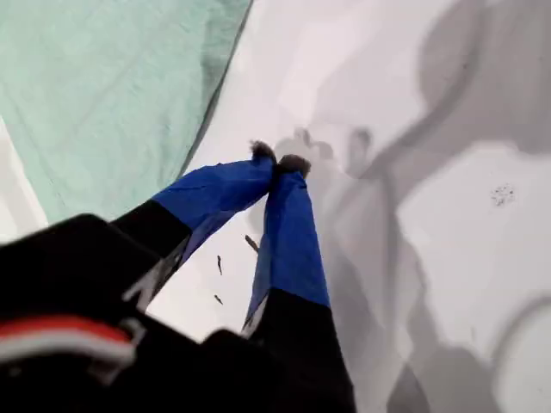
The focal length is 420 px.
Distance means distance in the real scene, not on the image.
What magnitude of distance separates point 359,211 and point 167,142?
0.399ft

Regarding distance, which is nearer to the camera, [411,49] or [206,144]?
[411,49]

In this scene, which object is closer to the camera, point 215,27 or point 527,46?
point 527,46

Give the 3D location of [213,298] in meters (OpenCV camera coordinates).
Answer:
(-0.035, 0.053, 0.244)

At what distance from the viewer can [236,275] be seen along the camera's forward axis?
0.233m

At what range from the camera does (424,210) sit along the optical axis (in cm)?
17.3

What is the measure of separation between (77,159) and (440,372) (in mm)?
260

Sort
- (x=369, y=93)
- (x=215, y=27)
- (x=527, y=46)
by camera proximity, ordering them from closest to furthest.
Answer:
(x=527, y=46), (x=369, y=93), (x=215, y=27)

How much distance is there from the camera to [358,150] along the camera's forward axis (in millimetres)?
186

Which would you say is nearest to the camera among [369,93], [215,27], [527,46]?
[527,46]

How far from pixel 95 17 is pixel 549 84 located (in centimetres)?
25.6

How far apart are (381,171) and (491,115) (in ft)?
0.149

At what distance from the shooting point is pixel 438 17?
0.163 metres

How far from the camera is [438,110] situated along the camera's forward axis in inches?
6.53

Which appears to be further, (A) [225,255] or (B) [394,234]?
(A) [225,255]

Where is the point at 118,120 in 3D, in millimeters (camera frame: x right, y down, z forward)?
(-97, -54, 266)

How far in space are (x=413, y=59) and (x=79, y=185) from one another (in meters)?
0.237

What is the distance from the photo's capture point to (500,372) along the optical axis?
0.535ft

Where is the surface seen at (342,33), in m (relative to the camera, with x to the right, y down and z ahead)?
(0.030, -0.076, 0.185)

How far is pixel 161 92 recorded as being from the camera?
24.2cm

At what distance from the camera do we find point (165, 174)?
0.823ft

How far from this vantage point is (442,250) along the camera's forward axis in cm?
17.0

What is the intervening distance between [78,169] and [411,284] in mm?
236
